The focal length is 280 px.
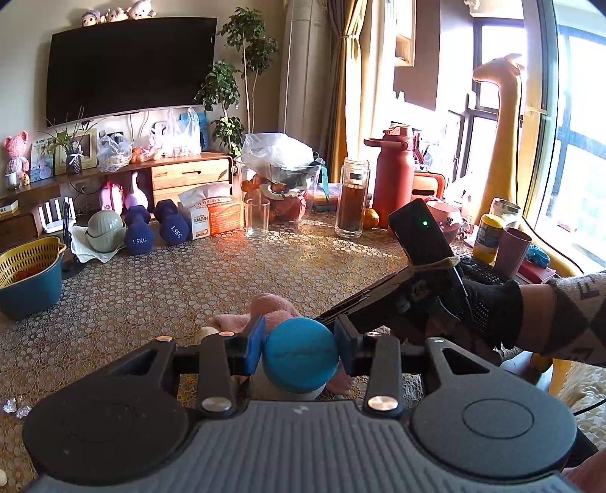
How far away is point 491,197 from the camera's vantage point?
0.973m

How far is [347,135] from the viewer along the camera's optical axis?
5.426 ft

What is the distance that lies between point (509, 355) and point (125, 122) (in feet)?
7.175

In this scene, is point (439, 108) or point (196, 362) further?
point (439, 108)

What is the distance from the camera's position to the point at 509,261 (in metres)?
0.491

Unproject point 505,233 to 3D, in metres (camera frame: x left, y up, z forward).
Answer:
(-0.442, 0.042, 0.492)

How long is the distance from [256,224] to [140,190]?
134.9 cm

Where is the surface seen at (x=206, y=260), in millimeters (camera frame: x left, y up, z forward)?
(173, -14, 507)

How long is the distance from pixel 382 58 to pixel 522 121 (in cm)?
107.3

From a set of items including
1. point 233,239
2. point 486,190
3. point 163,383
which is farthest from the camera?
point 486,190

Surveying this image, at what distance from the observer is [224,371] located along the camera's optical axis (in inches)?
2.94

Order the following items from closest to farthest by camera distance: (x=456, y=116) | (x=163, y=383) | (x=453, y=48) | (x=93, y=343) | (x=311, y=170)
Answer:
(x=163, y=383), (x=93, y=343), (x=311, y=170), (x=453, y=48), (x=456, y=116)

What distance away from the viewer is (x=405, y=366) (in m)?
0.091

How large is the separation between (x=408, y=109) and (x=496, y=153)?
4.618ft

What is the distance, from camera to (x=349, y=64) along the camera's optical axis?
1477 millimetres

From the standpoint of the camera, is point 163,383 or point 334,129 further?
point 334,129

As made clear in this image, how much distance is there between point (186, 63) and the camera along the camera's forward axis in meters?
1.463

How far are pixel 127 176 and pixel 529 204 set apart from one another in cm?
222.2

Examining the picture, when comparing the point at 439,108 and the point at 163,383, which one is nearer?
the point at 163,383

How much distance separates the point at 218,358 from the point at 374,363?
4.8 centimetres

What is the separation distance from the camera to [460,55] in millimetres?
1948

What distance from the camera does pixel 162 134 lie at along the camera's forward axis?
1645 millimetres

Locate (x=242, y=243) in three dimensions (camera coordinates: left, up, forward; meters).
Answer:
(0.118, 0.019, 0.578)
